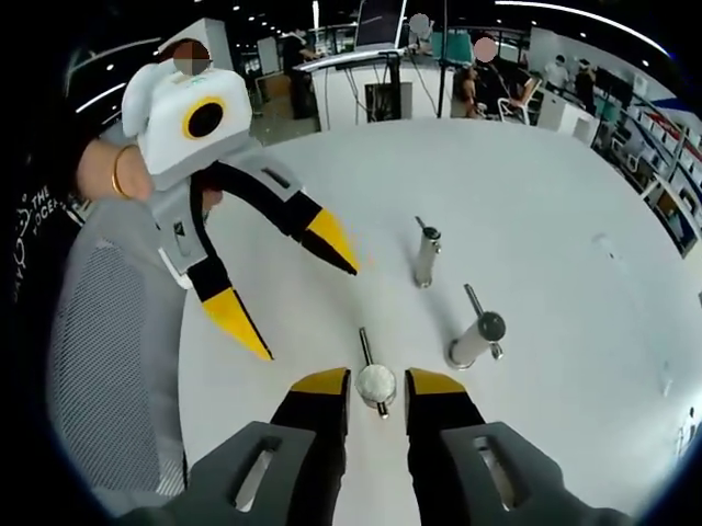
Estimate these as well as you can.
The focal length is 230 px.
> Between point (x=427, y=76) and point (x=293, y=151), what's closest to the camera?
Point (x=293, y=151)
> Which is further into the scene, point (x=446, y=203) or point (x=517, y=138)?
Point (x=517, y=138)
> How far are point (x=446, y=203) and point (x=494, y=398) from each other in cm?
22.6 cm
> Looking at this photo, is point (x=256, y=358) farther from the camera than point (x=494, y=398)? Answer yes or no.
Yes
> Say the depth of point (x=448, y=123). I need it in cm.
45.0 cm
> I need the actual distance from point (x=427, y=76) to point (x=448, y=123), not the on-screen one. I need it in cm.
155.3 cm
